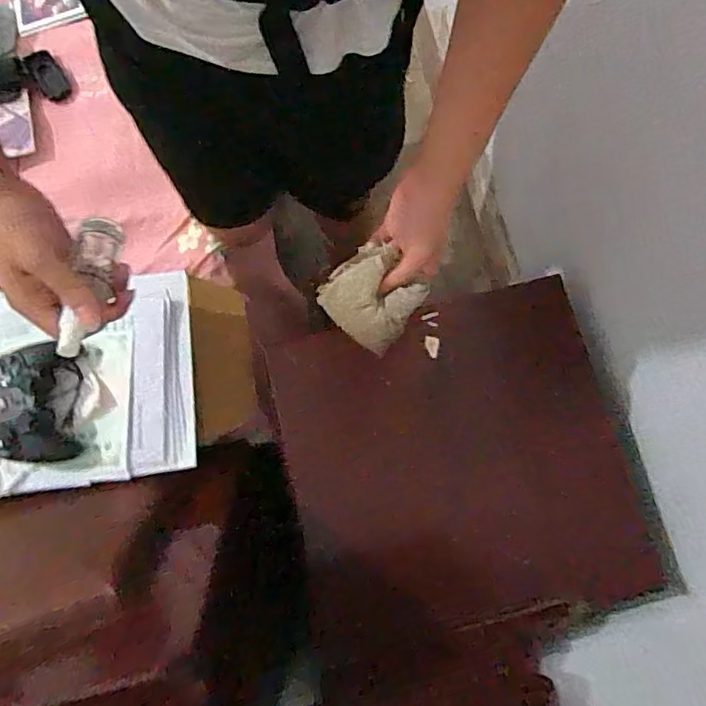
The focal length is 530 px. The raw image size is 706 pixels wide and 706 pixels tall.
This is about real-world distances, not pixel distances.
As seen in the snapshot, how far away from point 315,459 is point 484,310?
1.177 feet

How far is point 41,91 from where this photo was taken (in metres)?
0.98

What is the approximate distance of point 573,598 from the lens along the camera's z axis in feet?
2.47

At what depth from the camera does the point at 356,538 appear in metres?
0.80

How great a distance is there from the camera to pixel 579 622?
745 mm

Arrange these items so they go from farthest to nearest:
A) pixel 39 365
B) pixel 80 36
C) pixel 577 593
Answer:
pixel 80 36 > pixel 577 593 > pixel 39 365

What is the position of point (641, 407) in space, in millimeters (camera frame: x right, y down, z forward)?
(436, 78, 791)

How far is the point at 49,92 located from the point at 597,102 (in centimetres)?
97.0

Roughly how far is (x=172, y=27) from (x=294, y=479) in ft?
1.95

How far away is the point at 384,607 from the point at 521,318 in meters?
0.47

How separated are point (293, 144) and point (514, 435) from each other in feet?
1.79

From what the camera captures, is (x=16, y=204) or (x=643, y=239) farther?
(x=643, y=239)

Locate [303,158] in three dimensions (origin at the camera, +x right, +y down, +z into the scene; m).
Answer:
(-0.068, -0.283, 0.743)

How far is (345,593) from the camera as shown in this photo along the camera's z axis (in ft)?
2.56

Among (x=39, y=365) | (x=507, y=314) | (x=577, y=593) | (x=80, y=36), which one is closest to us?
(x=39, y=365)

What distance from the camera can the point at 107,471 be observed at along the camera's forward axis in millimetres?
691

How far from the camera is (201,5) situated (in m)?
0.44

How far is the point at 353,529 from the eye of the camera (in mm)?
801

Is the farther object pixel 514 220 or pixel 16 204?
pixel 514 220

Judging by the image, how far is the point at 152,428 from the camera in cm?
70.8

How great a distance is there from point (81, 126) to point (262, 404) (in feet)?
2.13

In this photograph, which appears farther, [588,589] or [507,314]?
[507,314]

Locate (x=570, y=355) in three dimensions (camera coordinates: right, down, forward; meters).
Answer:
(0.348, 0.000, 0.832)
